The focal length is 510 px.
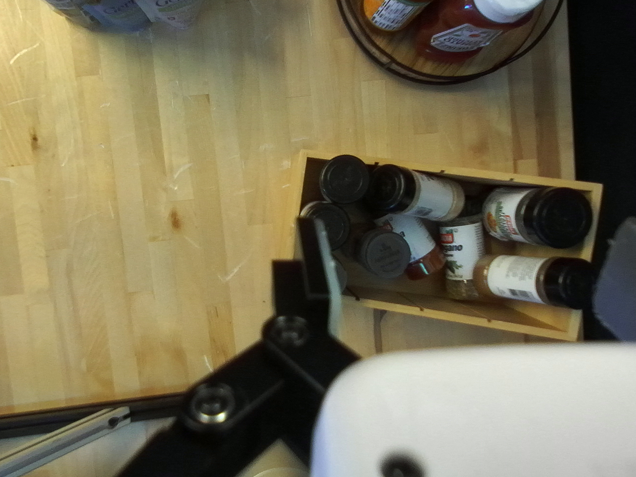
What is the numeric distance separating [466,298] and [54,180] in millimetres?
466

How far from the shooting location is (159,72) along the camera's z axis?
0.54 metres

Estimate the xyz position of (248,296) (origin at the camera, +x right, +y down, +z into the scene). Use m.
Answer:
(-0.080, 0.066, 0.580)

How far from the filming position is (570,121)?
62.3 centimetres

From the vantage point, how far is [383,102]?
58.5cm

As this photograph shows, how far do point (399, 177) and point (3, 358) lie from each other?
0.47 metres

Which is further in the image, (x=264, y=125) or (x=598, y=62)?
(x=598, y=62)

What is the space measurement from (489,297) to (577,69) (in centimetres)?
46.9

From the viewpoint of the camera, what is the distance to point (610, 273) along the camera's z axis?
165 millimetres

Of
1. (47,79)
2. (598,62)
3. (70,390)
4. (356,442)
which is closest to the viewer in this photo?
(356,442)

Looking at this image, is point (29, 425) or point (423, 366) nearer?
point (423, 366)

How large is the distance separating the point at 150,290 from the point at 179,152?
0.16 meters

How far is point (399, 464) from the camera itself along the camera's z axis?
0.07m

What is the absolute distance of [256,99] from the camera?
0.56 metres

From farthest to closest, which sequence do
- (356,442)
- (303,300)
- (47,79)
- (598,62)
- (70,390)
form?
(598,62) > (70,390) > (47,79) > (303,300) > (356,442)

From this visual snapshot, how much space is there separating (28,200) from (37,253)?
0.06 meters

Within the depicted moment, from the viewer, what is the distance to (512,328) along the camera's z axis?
20.17 inches

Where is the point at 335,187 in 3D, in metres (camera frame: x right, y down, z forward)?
(0.014, -0.046, 0.462)

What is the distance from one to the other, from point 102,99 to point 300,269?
1.590ft

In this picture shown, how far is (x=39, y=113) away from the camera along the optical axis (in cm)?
52.3

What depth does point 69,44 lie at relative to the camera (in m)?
0.52

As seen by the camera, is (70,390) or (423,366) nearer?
(423,366)

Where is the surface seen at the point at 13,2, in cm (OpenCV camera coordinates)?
(-32.3, -25.2, 50.8)
